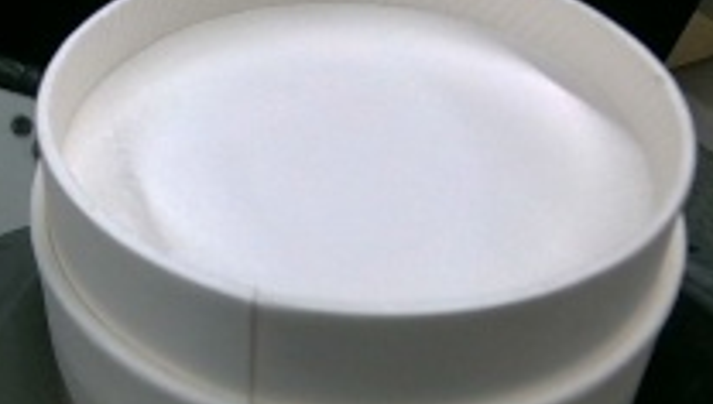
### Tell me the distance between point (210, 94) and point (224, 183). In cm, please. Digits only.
1.4

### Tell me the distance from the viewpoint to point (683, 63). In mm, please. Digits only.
2120

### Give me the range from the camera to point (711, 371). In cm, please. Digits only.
8.4

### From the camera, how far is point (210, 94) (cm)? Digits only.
8.3

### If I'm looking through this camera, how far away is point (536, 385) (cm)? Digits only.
6.2

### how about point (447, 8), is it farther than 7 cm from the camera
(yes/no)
Yes

